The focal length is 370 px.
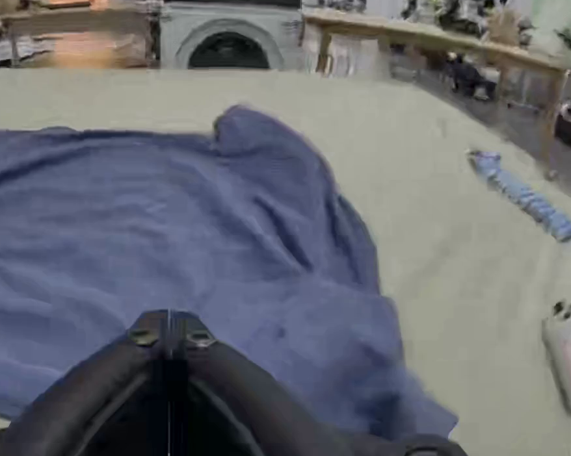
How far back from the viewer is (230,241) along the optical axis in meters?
0.37

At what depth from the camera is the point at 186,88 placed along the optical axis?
32.77 inches

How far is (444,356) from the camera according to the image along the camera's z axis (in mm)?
301

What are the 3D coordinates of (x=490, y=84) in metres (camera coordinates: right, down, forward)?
(2.389, -1.393, 3.622)

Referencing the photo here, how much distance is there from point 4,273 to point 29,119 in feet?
1.46

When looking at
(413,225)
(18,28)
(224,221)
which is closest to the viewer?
(224,221)

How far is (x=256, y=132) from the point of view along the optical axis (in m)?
0.51

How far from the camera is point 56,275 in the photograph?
0.919 feet

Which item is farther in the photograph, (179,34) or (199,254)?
(179,34)

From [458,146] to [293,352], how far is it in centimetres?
63.3

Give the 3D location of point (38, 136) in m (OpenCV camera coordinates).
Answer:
(-0.368, -0.131, 0.454)

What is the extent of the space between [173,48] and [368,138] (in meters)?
1.04

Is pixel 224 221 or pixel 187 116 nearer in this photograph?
pixel 224 221

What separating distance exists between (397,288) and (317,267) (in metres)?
0.09

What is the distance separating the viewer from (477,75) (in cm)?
360.1

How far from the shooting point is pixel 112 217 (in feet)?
1.17

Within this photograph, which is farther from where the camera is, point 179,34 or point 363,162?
point 179,34

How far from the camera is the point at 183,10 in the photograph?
1.23 metres

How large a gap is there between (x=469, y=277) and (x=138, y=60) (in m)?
1.80

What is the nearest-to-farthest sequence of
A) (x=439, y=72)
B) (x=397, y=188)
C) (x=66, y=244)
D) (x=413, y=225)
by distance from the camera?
1. (x=66, y=244)
2. (x=413, y=225)
3. (x=397, y=188)
4. (x=439, y=72)

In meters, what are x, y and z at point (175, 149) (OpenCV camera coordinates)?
(-0.155, -0.112, 0.502)

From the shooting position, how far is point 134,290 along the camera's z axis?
0.29 m

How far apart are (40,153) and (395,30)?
145.4cm
